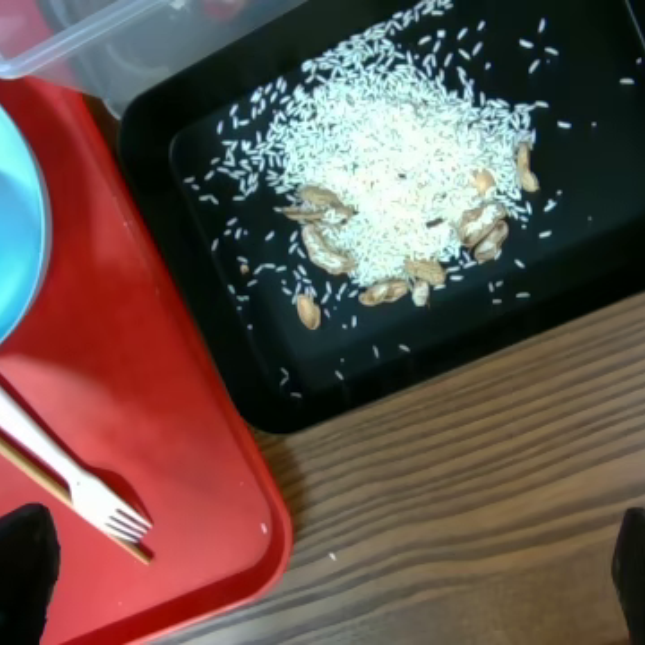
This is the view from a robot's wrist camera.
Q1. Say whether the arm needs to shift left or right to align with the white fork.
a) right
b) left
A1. b) left

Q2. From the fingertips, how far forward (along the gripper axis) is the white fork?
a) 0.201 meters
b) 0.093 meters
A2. a) 0.201 meters

